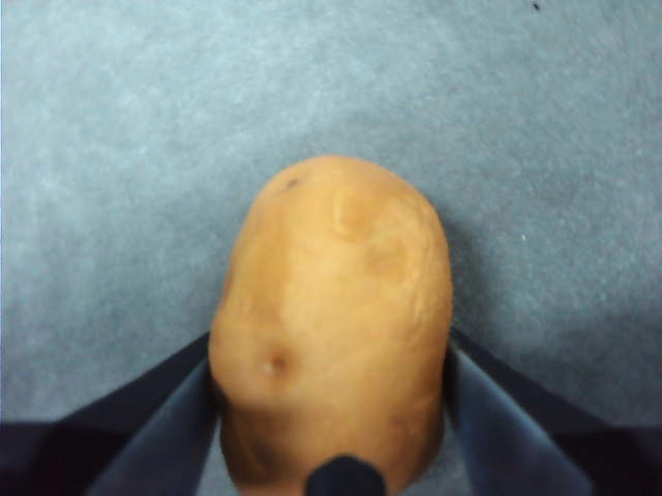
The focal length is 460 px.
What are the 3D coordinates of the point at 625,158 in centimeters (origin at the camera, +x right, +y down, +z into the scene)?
(8.8, -2.7, 14.4)

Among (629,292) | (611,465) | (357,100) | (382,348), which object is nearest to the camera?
(611,465)

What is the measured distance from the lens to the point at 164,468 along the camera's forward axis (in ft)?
0.296

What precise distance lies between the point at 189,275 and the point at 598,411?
0.132m

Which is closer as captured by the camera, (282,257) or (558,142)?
(282,257)

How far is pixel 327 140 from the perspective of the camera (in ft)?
0.551

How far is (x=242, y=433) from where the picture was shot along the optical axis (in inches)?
3.68

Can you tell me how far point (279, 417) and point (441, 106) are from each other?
0.392 feet

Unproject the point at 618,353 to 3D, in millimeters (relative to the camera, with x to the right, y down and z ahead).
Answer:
(77, 30, 129)

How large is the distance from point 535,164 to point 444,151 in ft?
0.095

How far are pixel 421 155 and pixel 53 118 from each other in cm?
15.6

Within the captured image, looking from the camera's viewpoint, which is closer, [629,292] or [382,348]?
[382,348]

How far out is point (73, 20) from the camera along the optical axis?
0.703ft

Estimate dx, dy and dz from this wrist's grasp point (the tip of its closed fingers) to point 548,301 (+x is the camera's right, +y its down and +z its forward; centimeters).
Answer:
(6.1, -1.0, 0.3)

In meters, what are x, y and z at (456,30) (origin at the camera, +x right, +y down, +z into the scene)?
(0.043, -0.079, 0.171)

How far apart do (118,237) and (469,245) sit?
12.6 cm

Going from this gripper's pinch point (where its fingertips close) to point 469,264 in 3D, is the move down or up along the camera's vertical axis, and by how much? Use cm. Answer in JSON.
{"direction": "up", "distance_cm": 2.0}

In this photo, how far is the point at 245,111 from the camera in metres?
0.179

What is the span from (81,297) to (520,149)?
16.1cm

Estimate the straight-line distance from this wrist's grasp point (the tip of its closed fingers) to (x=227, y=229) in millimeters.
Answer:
60

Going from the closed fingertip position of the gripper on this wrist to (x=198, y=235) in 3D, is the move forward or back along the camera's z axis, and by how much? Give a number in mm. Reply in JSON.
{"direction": "forward", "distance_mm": 33}

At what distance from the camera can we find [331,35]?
181 mm

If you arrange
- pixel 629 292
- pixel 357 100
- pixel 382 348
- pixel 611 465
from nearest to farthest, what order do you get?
pixel 611 465
pixel 382 348
pixel 629 292
pixel 357 100

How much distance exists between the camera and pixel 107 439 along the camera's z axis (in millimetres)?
71

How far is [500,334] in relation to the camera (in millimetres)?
136

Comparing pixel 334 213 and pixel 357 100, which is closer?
pixel 334 213

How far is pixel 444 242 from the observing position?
112mm
